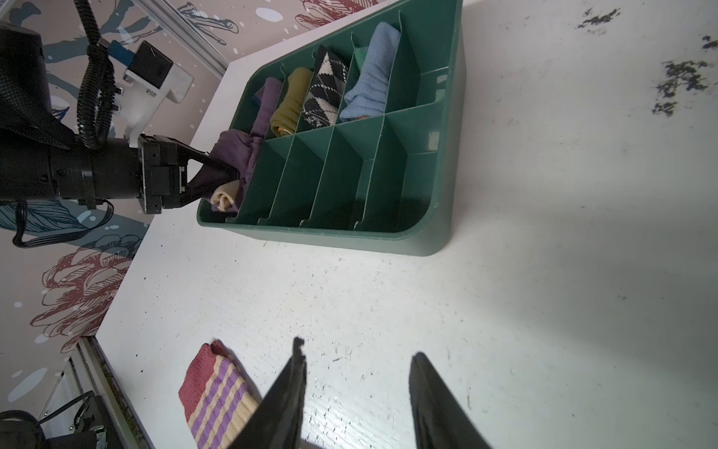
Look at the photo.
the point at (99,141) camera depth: 8.9 in
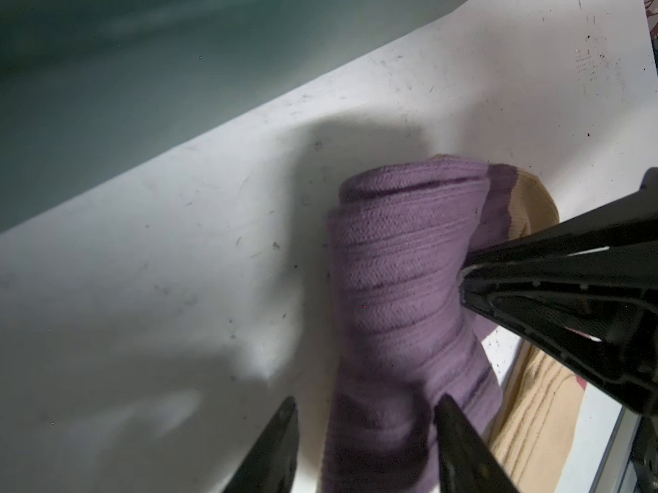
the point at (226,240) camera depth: 4.0 in
